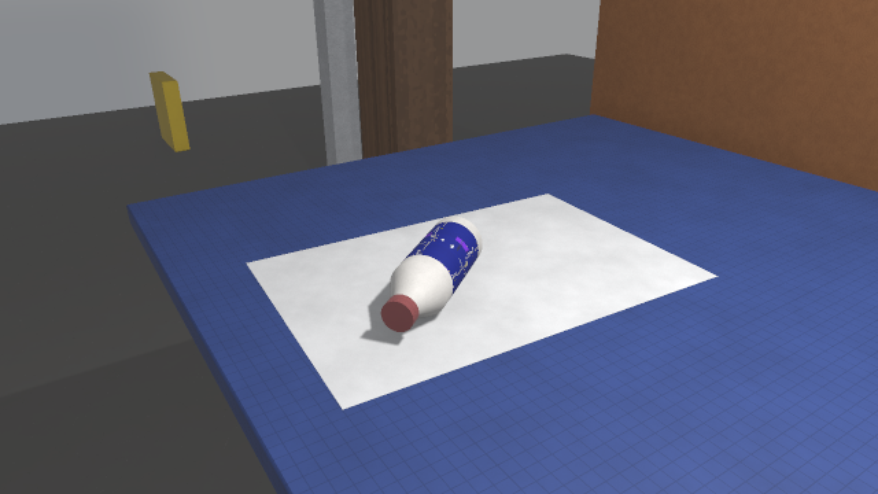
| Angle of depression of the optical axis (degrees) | 26 |
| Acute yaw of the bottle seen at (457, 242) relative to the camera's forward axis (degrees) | 20 |
